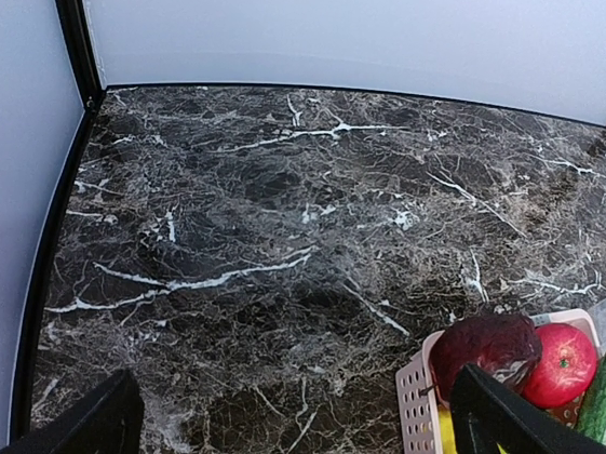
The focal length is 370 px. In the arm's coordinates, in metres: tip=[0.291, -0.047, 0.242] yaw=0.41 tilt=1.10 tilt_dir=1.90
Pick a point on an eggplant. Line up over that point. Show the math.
Eggplant: pixel (487, 344)
Spot straight below the gripper: (255, 428)
Error right in the image ≈ 0.140 m
Error up in the image ≈ 0.036 m
Image right, in the arm's axes = (cos(yaw), sin(yaw)) = (cos(0.41), sin(0.41)) = (0.917, 0.399)
Image up, in the arm's axes = (-sin(yaw), cos(yaw)) = (-0.399, 0.917)
Move = error right × image right + error up × image up = 0.140 × (0.917, 0.399) + 0.036 × (-0.399, 0.917) = (0.114, 0.089) m
Goal = tip + move = (0.291, -0.047) + (0.114, 0.089) = (0.405, 0.042) m
Distance to move = √(0.114² + 0.089²) = 0.145 m
Lined up to begin with (within 0.02 m)? 0.145 ≥ 0.02, so no
